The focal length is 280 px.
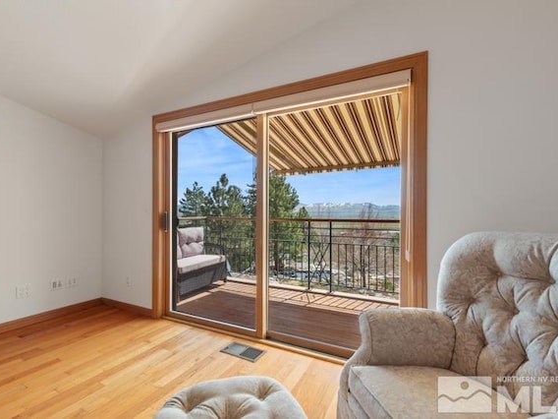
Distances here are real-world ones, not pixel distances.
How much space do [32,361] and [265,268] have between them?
1.80 metres

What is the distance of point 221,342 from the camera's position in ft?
7.59

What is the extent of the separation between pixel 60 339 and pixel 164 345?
3.01ft

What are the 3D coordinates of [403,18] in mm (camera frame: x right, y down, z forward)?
(791, -1218, 1805)

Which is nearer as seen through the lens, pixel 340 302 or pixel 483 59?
pixel 483 59

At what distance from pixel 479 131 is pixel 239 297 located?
2.36 meters

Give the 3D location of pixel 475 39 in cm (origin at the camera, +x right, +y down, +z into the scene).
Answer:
(113, -97, 162)

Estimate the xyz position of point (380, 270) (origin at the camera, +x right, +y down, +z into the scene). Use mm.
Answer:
(1170, 710, 3259)

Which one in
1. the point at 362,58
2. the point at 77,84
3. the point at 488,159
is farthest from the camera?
the point at 77,84

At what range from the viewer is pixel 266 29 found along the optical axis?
2037 mm

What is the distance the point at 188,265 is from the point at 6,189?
1.75 meters

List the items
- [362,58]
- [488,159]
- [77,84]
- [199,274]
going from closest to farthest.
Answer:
[488,159] → [362,58] → [77,84] → [199,274]

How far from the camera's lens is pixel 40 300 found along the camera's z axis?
9.03ft

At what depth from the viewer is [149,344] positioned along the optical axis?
89.9 inches

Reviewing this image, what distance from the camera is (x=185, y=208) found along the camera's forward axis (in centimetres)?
292

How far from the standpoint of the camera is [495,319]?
3.82ft

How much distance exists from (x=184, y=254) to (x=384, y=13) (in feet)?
8.80

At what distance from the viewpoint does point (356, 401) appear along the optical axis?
109 cm

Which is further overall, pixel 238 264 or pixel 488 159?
pixel 238 264

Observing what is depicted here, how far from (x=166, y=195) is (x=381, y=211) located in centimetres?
212

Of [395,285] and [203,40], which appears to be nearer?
[203,40]

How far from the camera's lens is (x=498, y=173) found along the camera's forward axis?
1.57 metres

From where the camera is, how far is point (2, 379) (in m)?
1.79
